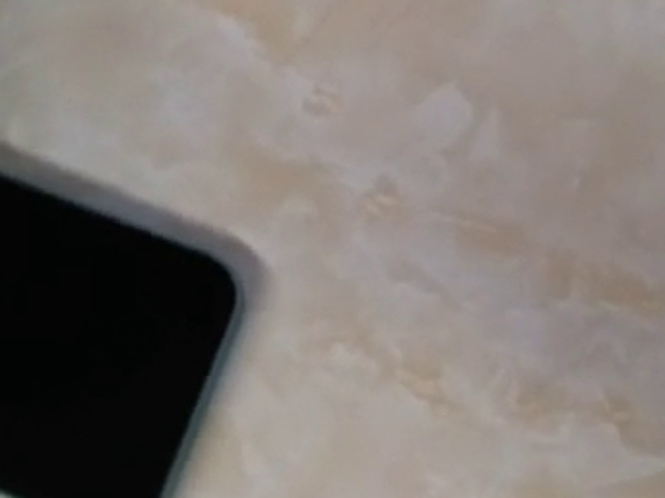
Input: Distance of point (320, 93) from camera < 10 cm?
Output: No
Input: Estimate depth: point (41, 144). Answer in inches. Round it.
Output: 10 in
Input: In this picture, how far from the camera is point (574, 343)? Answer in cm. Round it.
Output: 23 cm
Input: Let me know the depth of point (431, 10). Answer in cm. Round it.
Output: 25 cm
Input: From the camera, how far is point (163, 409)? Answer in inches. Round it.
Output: 9 in
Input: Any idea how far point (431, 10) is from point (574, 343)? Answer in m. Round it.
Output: 0.09 m
